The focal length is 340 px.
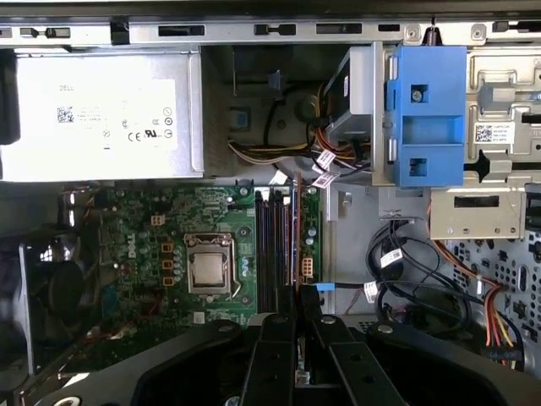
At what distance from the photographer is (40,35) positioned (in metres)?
0.194

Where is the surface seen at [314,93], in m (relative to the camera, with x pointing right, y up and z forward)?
(0.046, 0.121, 0.356)

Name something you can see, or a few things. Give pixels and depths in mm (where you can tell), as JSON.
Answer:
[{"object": "processor socket", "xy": [210, 269], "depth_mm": 357}, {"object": "blue drive bracket", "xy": [427, 113], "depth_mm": 196}, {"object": "ram", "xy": [298, 228]}]

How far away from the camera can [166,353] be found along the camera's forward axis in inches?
3.69

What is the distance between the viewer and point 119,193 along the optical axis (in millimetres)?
356

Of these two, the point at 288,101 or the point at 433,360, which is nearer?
the point at 433,360

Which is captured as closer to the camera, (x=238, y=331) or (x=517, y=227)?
(x=238, y=331)

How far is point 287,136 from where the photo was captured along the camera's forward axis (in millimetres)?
359

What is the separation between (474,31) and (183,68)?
0.577ft

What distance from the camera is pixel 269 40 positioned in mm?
195

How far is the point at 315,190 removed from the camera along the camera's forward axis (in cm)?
35.4

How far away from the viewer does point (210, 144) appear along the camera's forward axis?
23.3 cm

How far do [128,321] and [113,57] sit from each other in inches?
11.08

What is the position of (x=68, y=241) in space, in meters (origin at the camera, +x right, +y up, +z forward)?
(-0.164, -0.028, 0.268)

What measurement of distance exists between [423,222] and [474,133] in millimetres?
184

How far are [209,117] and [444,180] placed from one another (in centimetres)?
15.7

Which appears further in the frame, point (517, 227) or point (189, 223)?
point (189, 223)

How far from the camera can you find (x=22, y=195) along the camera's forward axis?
247mm
